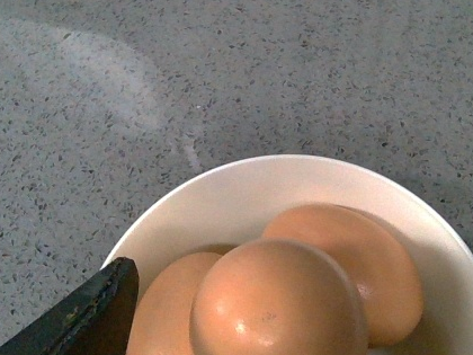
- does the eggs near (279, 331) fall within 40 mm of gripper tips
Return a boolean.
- True
